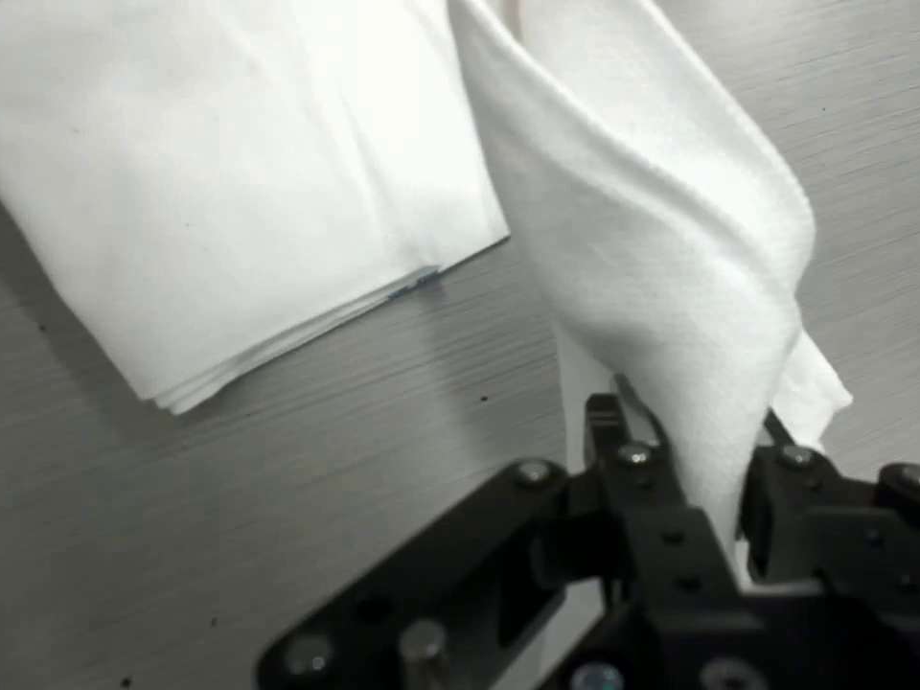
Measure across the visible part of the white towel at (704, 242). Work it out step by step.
True size ≈ 5.9 cm
Endpoints: (541, 290), (810, 212)
Size in pixels = √((810 − 541)² + (290 − 212)²) = 280 px
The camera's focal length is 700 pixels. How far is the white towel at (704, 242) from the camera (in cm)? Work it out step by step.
Depth = focal length × true size / size in pixels = 700 × 5.9 / 280 = 14.8 cm
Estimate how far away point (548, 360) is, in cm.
32.2
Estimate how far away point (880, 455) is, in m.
0.379
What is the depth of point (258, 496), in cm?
29.1
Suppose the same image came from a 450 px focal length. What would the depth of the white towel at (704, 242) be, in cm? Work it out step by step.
Depth = focal length × true size / size in pixels = 450 × 5.9 / 280 = 9.5 cm
